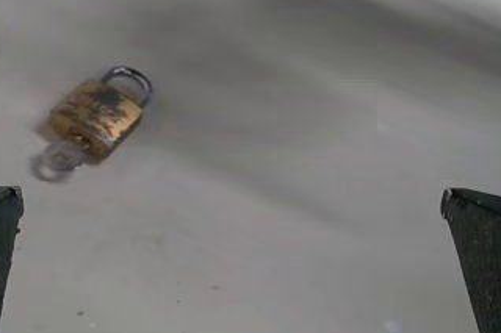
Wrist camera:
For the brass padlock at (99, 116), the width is 1.0 inches.
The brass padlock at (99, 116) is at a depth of 8.0 inches.
